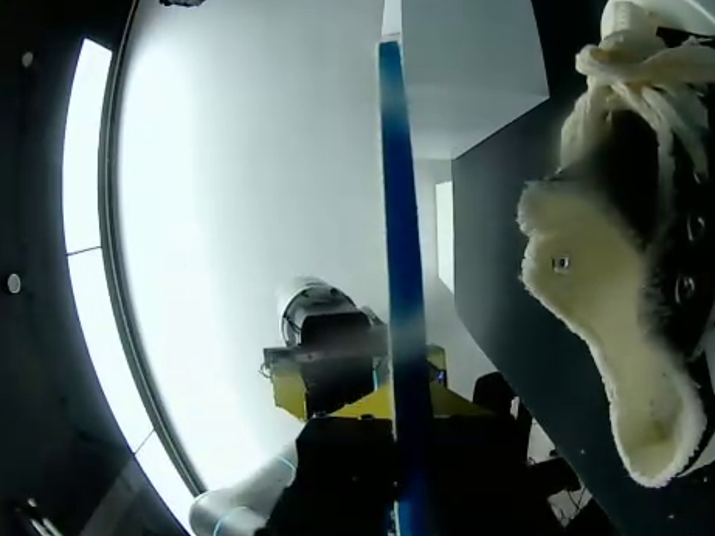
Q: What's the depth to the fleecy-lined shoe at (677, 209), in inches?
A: 2.2 inches
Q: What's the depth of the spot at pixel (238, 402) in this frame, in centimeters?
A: 175.8 centimeters
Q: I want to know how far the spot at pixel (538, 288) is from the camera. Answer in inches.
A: 5.0 inches
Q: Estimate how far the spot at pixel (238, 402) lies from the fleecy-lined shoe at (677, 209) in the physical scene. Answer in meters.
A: 2.057 meters
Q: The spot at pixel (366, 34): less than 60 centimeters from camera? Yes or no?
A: no
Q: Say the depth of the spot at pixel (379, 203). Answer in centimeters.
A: 148.1 centimeters
